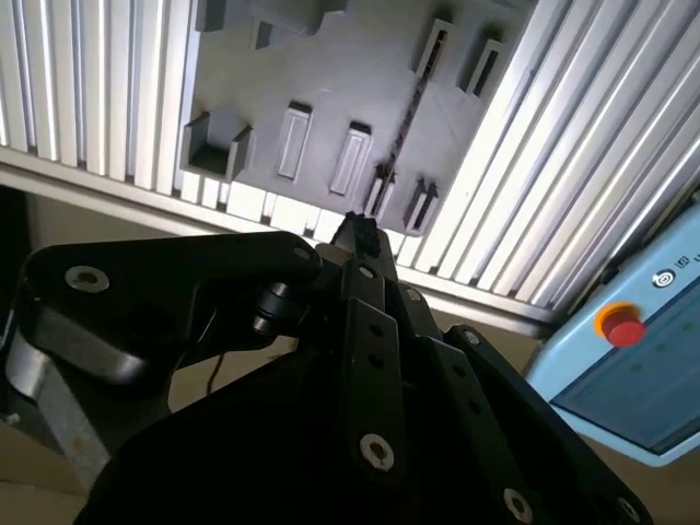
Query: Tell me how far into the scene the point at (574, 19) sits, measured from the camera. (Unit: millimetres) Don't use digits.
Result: two hundred eighty-six millimetres
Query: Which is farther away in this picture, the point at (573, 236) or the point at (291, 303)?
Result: the point at (573, 236)
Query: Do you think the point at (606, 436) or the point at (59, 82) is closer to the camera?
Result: the point at (59, 82)
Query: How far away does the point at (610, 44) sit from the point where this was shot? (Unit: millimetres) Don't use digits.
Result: two hundred ninety-three millimetres
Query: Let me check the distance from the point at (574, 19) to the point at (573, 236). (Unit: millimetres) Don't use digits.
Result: one hundred seventy millimetres
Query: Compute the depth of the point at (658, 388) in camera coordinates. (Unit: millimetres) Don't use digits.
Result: four hundred eleven millimetres
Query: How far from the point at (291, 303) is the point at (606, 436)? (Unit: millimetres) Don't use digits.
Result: four hundred seventy-three millimetres
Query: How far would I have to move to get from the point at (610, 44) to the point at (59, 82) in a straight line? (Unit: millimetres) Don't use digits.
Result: four hundred one millimetres
